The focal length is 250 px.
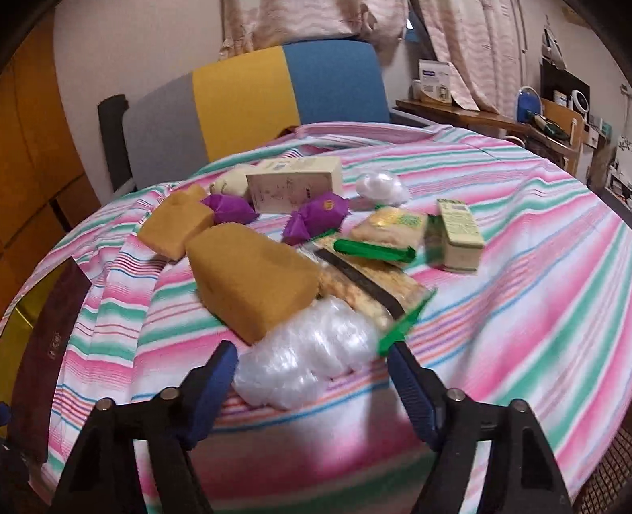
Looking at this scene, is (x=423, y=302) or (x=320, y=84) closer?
(x=423, y=302)

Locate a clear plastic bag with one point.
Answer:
(305, 357)

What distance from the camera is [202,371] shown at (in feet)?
0.26

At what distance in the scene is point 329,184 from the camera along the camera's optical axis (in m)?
0.24

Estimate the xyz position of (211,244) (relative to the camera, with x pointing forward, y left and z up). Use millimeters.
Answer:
(146, 66, 9)

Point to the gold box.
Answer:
[16,317]

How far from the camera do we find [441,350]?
0.417 ft

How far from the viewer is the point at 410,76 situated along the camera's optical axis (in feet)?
3.36

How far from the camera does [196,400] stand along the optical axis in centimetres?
6.4

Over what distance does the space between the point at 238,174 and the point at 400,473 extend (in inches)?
12.51

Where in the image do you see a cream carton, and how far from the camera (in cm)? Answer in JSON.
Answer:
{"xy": [293, 184], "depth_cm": 25.0}

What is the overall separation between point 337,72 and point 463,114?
0.53 meters

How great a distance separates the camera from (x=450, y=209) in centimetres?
19.0

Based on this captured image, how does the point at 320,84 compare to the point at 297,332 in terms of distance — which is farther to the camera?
the point at 320,84

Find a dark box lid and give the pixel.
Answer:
[48, 341]

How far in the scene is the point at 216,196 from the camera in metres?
0.24

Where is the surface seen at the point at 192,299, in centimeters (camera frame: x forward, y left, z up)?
(18.4, 10.3, -3.3)

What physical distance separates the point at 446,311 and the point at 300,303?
0.326ft

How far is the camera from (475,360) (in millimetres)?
111

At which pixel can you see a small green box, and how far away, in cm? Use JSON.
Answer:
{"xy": [458, 233], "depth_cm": 16.4}

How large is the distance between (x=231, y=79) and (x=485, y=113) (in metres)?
1.14
